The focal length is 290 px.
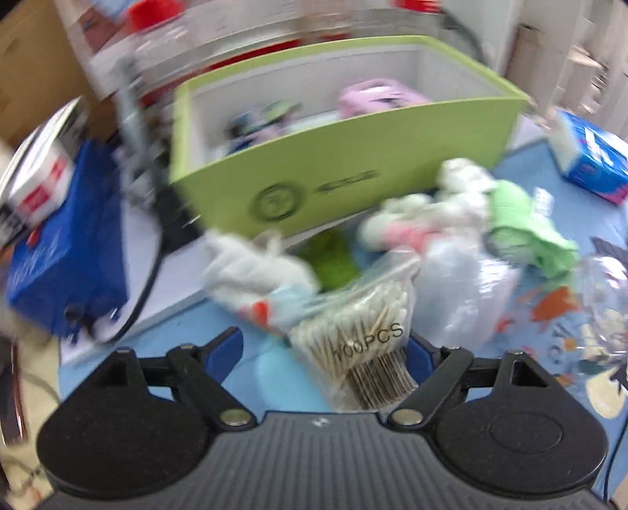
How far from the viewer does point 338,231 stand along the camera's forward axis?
0.742 ft

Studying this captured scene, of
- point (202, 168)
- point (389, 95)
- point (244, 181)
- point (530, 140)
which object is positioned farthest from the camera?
point (530, 140)

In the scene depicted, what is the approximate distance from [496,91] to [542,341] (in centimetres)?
22.4

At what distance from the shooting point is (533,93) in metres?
0.496

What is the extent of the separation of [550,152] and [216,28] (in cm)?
47.0

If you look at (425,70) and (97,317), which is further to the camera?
(425,70)

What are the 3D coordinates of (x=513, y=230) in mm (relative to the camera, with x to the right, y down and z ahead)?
(145, -23, 187)

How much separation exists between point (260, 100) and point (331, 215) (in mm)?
153

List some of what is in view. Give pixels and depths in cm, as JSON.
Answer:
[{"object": "green box", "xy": [345, 177], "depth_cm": 20.2}]

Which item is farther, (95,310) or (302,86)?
(302,86)

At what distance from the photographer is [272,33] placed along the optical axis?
271mm

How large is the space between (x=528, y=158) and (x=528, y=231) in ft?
0.541

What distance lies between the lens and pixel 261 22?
0.258 metres

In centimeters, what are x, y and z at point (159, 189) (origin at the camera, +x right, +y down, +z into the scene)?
(-13.9, -6.1, 21.5)

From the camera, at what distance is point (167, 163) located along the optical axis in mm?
224

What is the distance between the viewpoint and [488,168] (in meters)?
0.259

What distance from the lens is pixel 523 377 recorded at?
7.4cm

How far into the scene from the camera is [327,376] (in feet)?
0.414
